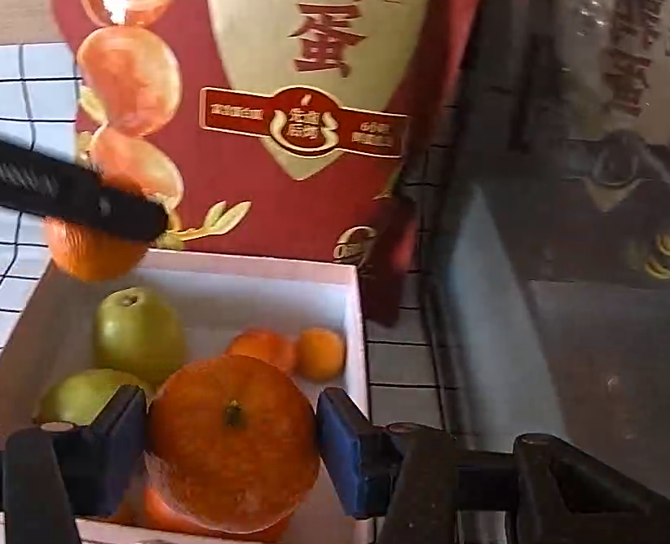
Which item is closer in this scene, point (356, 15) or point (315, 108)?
point (356, 15)

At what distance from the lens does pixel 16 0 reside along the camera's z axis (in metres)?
0.40

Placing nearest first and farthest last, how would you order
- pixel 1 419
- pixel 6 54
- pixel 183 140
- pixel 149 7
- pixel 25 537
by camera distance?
pixel 25 537 < pixel 1 419 < pixel 149 7 < pixel 183 140 < pixel 6 54

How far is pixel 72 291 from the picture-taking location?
0.38 meters

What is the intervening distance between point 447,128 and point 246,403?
30.2 cm

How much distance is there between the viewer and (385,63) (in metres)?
0.31

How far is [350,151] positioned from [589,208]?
0.449 ft

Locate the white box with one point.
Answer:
(348, 311)

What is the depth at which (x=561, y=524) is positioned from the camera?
0.07 m

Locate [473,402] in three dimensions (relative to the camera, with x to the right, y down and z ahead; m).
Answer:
(0.081, 0.075, 0.340)

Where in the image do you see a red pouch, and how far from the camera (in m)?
[271, 34], 0.310 m

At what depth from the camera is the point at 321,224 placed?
370 millimetres

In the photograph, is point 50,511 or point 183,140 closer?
point 50,511

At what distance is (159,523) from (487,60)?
0.32 metres

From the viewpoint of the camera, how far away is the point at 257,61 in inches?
12.58

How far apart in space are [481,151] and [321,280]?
13.7 centimetres

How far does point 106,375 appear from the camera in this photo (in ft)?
1.00

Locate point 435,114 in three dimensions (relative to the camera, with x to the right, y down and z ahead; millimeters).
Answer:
(60, -89, 340)

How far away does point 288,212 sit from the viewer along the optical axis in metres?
0.37
